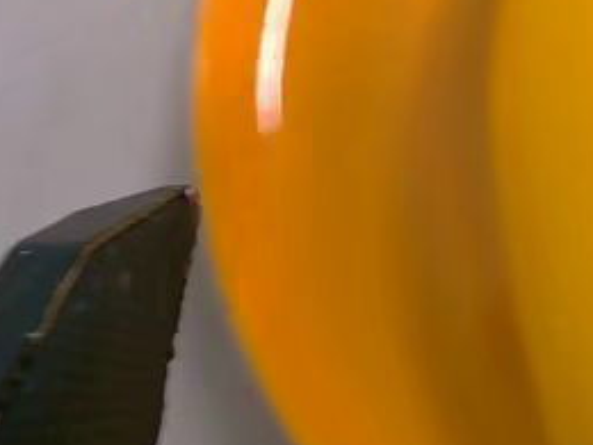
Could you check which is nearer to the camera, the spot at (144,142) or the spot at (368,277)?
spot at (368,277)
distance camera the spot at (468,407)
Give it in inches. Just the number.
4.6
quick q: the spot at (416,174) farther from cam than the spot at (30,421)?
Yes
From the camera, how far is the spot at (224,160), in inches? Just the number.
5.4
the depth at the spot at (361,361), in inches? Just the number.
5.0
